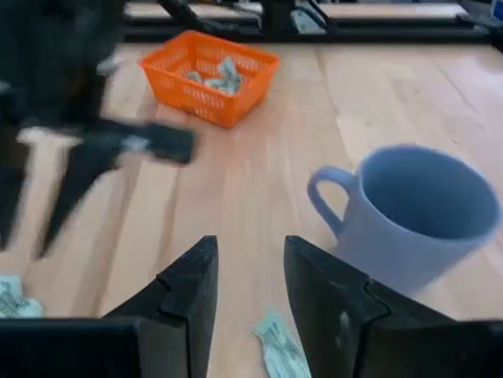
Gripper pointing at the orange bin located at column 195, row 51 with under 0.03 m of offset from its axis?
No.
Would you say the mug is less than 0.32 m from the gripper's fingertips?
Yes.
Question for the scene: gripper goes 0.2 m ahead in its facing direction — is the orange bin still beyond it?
Yes.
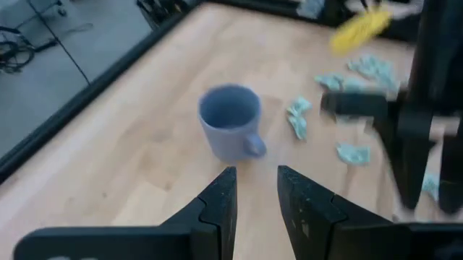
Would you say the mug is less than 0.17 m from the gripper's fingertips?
No.
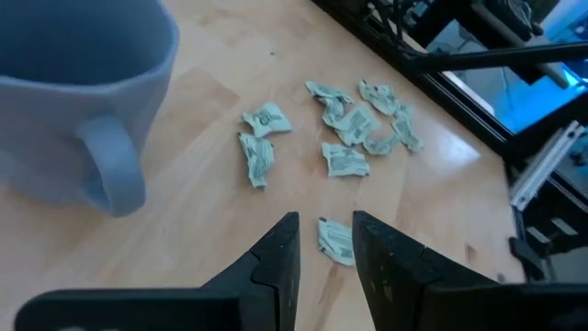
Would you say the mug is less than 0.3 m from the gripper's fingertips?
Yes.
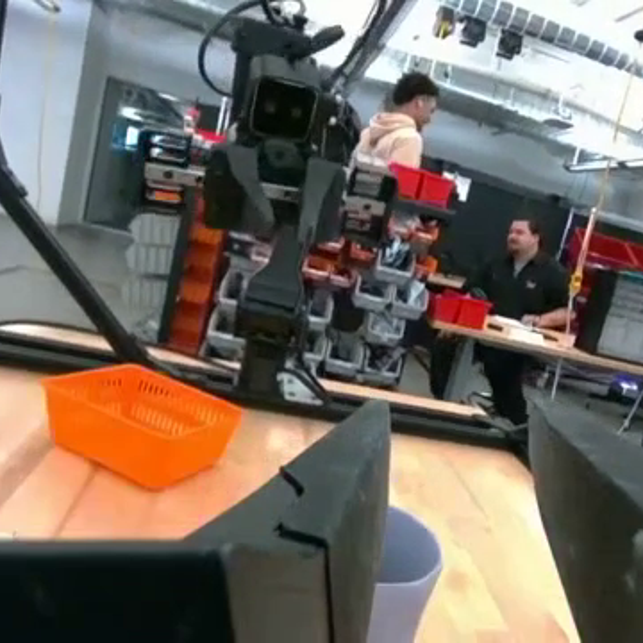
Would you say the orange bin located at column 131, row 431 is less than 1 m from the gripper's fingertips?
Yes.
